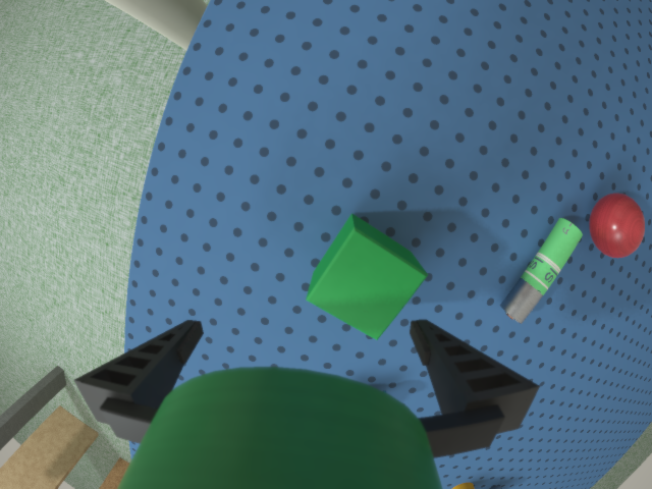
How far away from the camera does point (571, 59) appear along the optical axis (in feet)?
0.406

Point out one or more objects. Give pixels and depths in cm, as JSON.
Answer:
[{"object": "ball", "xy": [616, 225], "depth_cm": 11.7}, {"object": "cube", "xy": [365, 278], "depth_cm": 12.6}, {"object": "battery", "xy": [542, 270], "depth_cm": 14.3}]

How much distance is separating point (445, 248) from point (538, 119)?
0.312 feet

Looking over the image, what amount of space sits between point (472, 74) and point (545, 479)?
16.44 inches

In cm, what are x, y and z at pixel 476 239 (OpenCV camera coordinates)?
(8.3, -0.3, 15.7)

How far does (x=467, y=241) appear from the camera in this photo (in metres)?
0.158

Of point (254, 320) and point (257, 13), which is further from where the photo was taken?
point (254, 320)

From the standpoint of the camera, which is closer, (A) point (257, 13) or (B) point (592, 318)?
(A) point (257, 13)

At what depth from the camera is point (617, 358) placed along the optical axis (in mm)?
175

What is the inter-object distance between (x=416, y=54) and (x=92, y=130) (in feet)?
4.729

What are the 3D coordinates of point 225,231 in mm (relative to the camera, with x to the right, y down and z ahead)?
(-55, -7, 164)

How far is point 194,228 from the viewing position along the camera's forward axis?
0.164 meters

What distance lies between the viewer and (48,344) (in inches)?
53.59

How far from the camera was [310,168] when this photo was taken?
15.3 cm

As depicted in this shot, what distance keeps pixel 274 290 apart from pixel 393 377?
9.4cm

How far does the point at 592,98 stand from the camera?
12.9 centimetres

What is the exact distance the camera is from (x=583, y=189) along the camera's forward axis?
144mm
